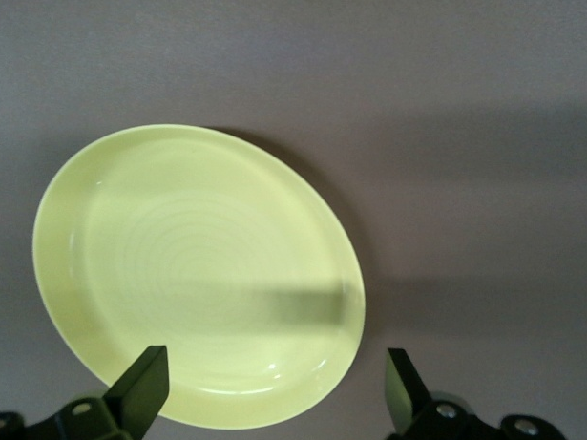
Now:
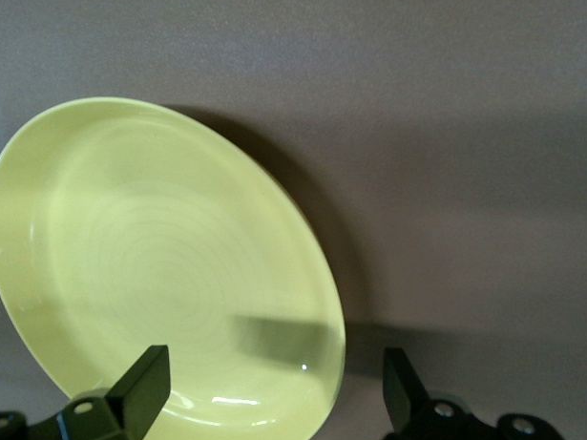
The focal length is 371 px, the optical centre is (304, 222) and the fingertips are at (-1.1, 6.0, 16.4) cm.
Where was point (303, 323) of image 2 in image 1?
[326, 291]
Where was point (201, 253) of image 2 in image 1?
[232, 244]
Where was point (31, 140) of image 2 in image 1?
[79, 165]
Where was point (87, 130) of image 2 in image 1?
[128, 152]
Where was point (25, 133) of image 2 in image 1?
[75, 160]
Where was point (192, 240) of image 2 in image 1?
[222, 233]
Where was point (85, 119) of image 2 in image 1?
[129, 144]
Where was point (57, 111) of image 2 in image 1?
[106, 140]
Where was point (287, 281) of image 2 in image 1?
[311, 257]
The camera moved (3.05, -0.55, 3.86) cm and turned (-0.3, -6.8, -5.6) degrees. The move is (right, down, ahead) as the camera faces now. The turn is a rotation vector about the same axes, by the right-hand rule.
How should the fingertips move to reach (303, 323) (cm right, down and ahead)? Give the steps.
In image 1: (326, 291)
Lens distortion: small
Without the rotation = (326, 291) rotated by (0.3, 6.8, 5.6) degrees = (364, 294)
Shift in x = 364 - 303 = 61 px
Pixels from centre = 364 - 304 = 60 px
Depth = (focal length * move right - pixels from centre * move ahead) / shift = (371 * 3.05 - 60 * 3.86) / 61 = (1131.55 - 231.6) / 61 = 899.95 / 61 = 14.8 cm
Right of the camera = (x - centre x) * depth / focal length = (303 - 304) * 14.8 / 371 = 0.0 cm
Down from the camera = (y - centre y) * depth / focal length = (323 - 222) * 14.8 / 371 = 4.0 cm
From the fingertips = (right, down, depth) - fingertips = (0.0, 4.0, 14.8) - (-1.1, 6.0, 16.4) = (1.1, -2.0, -1.6) cm
Would the fingertips close on that exact spot? no
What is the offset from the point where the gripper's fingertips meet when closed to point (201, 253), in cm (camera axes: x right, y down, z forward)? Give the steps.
In image 1: (232, 244)
Lens distortion: small
Without the rotation = (232, 244) rotated by (0.3, 6.8, 5.6) degrees = (275, 237)
Shift in x = 275 - 201 = 74 px
Pixels from centre = 275 - 304 = -29 px
Depth = (focal length * move right - pixels from centre * move ahead) / shift = (371 * 3.05 - (-29) * 3.86) / 74 = (1131.55 - (-111.94)) / 74 = 1243.49 / 74 = 16.8 cm
Right of the camera = (x - centre x) * depth / focal length = (201 - 304) * 16.8 / 371 = -4.7 cm
Down from the camera = (y - centre y) * depth / focal length = (253 - 222) * 16.8 / 371 = 1.4 cm
From the fingertips = (right, down, depth) - fingertips = (-4.7, 1.4, 16.8) - (-1.1, 6.0, 16.4) = (-3.6, -4.6, 0.4) cm
Would the fingertips close on that exact spot? no
